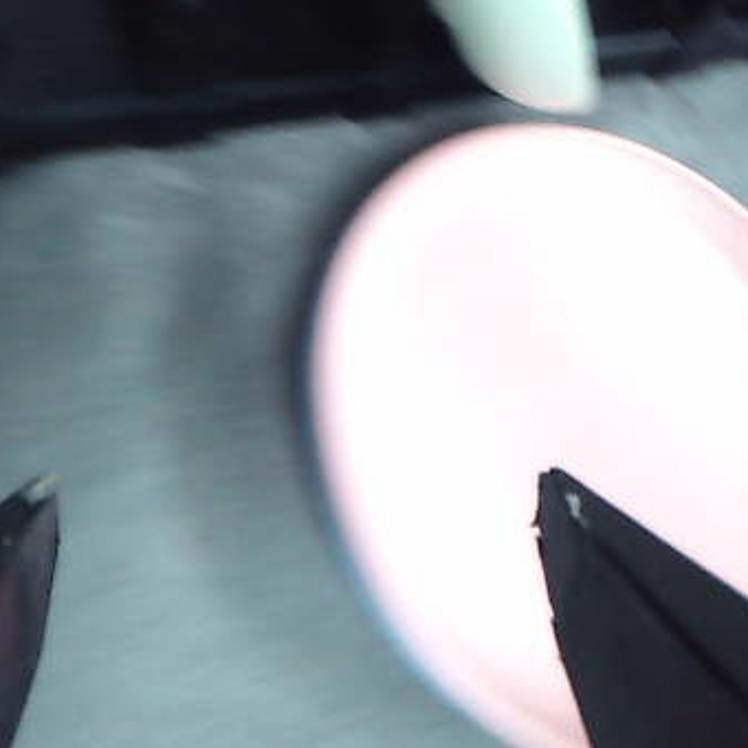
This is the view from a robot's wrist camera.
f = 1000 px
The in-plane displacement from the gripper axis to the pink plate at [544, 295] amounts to 8cm to the right and 6cm down.
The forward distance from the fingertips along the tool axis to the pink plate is 21cm.
